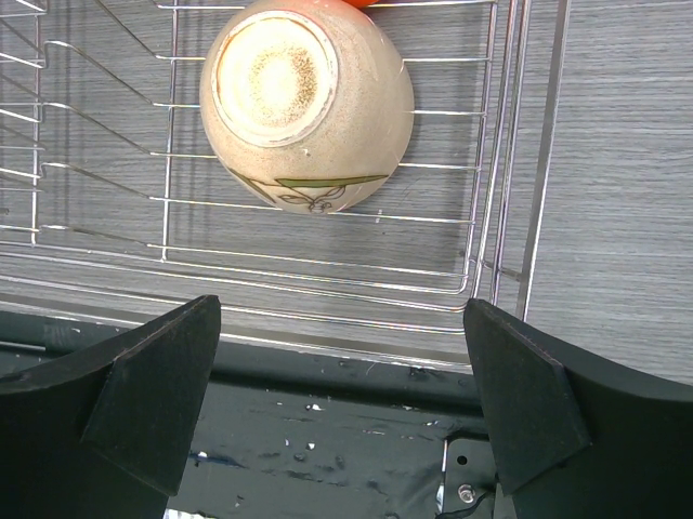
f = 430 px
Assess if pixel (571, 385) is at a larger distance from the camera than pixel (282, 196). Reply YES or NO.
NO

How big is the depth gap between pixel (315, 81) and pixel (197, 363)? Report lengths in m. Leave out the unit.
0.056

Along the optical axis, what's the offset from pixel (526, 439) to pixel (460, 330)? Report lengths in m. Leave out the unit.
0.169

Give me the depth of pixel (147, 227). Report lengths in m. Leave out the unit.
0.311

what's the real distance pixel (526, 439) to pixel (147, 227)
Report lengths in m. Leave out the unit.
0.293

What distance is there between pixel (571, 385) and pixel (460, 330)? Report lengths in m. Leave out the unit.
0.191

